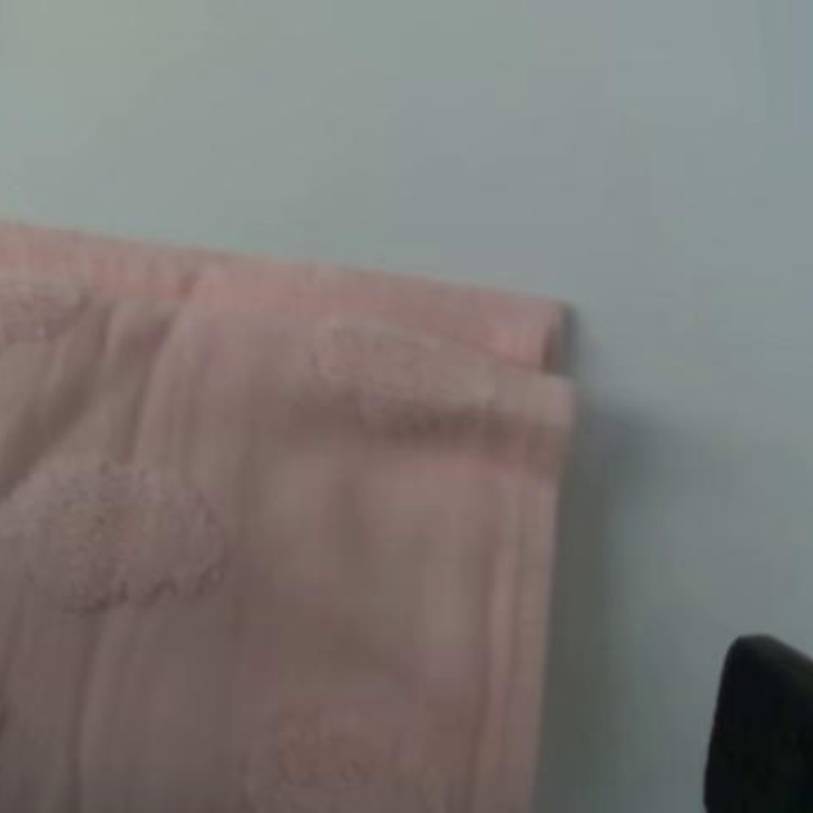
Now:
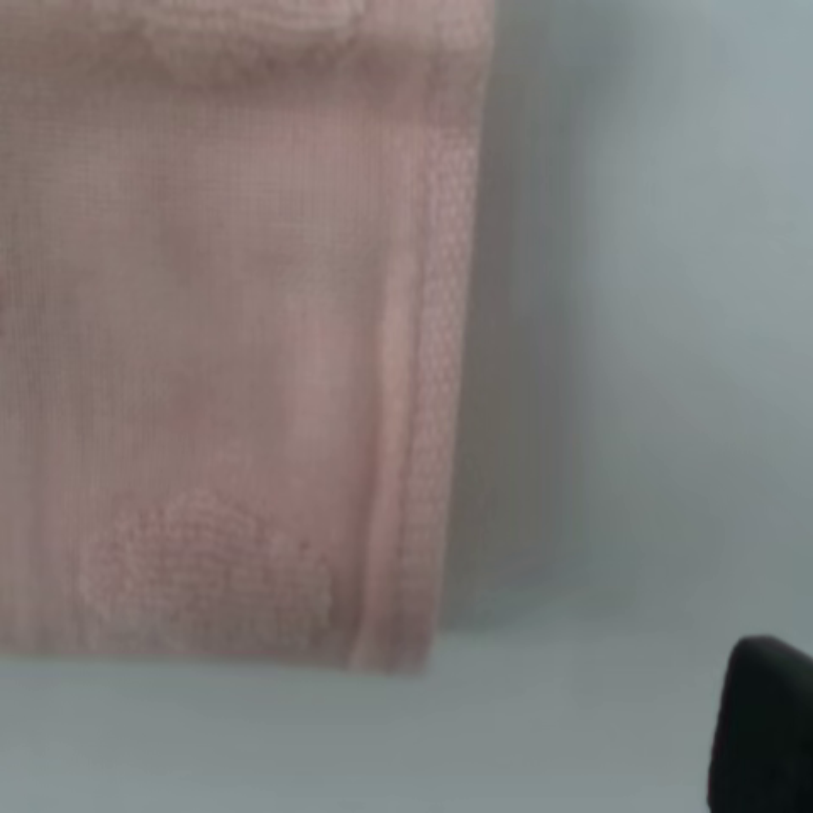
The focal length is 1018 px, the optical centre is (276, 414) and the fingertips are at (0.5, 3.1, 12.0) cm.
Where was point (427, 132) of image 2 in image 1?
[527, 476]
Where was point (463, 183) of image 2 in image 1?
[549, 511]
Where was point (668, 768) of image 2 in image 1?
out of view
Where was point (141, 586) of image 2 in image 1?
[295, 788]
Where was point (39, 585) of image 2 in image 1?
[219, 784]
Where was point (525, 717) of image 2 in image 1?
out of view
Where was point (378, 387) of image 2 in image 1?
[488, 643]
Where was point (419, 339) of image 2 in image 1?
[517, 610]
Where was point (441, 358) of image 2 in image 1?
[532, 625]
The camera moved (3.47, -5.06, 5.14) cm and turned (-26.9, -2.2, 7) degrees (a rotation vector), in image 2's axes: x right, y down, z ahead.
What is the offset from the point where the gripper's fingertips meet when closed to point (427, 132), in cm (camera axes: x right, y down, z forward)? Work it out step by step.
Match in image 1: (527, 476)
Lens distortion: small
With the camera's turn undone = (527, 476) rotated by (26.9, 2.2, -7) degrees = (570, -67)
Parallax in y = -67 − 132 = -199 px
Pixels from centre = -67 − 414 = -481 px
Depth = (focal length × move down − pixels from centre × move ahead) / parallax = (1018 × (-5.06) − (-481) × 5.14) / (-199) = (-5151.08 − (-2472.34)) / (-199) = -2678.74 / (-199) = 13.5 cm
Right of the camera = (x − centre x) × depth / focal length = (427 − 276) × 13.5 / 1018 = 2.0 cm
Down from the camera = (y − centre y) × depth / focal length = (132 − 414) × 13.5 / 1018 = -3.7 cm
From the fingertips = (right, down, depth) − fingertips = (2.0, -3.7, 13.5) − (0.5, 3.1, 12.0) = (1.5, -6.8, 1.5) cm
Would the fingertips close on that exact spot? no
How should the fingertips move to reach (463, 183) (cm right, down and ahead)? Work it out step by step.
Match in image 1: (549, 511)
Lens distortion: small
With the camera's turn undone = (549, 511) rotated by (26.9, 2.2, -7) degrees = (595, -28)
Parallax in y = -28 − 183 = -211 px
Pixels from centre = -28 − 414 = -442 px
Depth = (focal length × move down − pixels from centre × move ahead) / parallax = (1018 × (-5.06) − (-442) × 5.14) / (-211) = (-5151.08 − (-2271.88)) / (-211) = -2879.2 / (-211) = 13.6 cm
Right of the camera = (x − centre x) × depth / focal length = (463 − 276) × 13.6 / 1018 = 2.5 cm
Down from the camera = (y − centre y) × depth / focal length = (183 − 414) × 13.6 / 1018 = -3.1 cm
From the fingertips = (right, down, depth) − fingertips = (2.5, -3.1, 13.6) − (0.5, 3.1, 12.0) = (2.0, -6.2, 1.6) cm
Would the fingertips close on that exact spot? no
